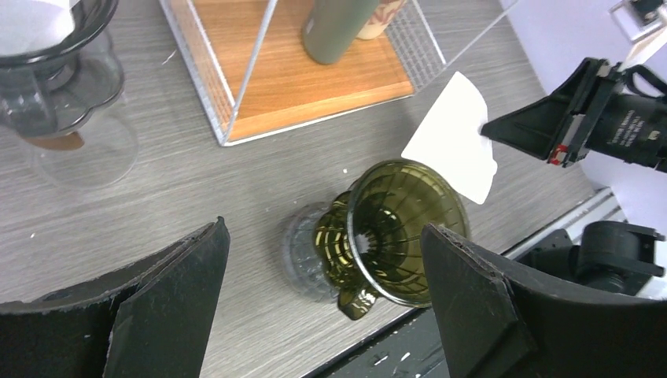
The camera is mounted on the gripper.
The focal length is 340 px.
If the robot collected items in top-down order as shown in the photo, which of the green tumbler seen at (333,32) or the dripper seen at (401,228) would be collected earlier?

the green tumbler

A mislabeled point sits on the green tumbler seen at (333,32) although it was supposed to mark the filter seen at (456,145). Is the mistake an offset to the right or left?

left

If a scanner bar swept this photo starting at its right side, which would it pass over sooner, the green tumbler seen at (333,32) or the filter seen at (456,145)?

the filter

